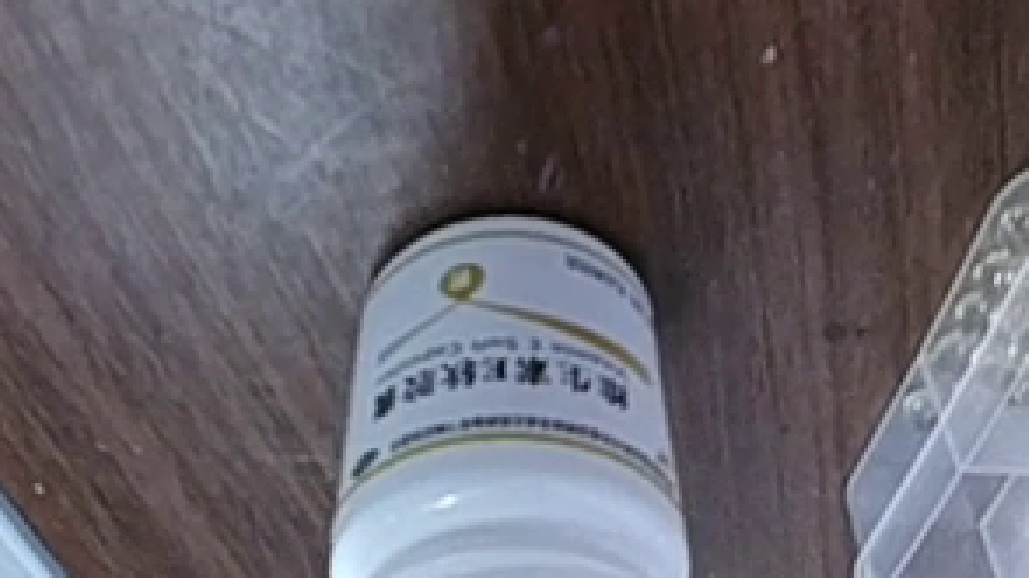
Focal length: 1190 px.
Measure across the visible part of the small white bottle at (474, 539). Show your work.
Actual size ≈ 3.1 cm
Opposite edges: (337, 539), (684, 539)
Apparent size = 684 - 337 = 347 px
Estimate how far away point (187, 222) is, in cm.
13.1
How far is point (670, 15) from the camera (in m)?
0.12
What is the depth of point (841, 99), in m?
0.12
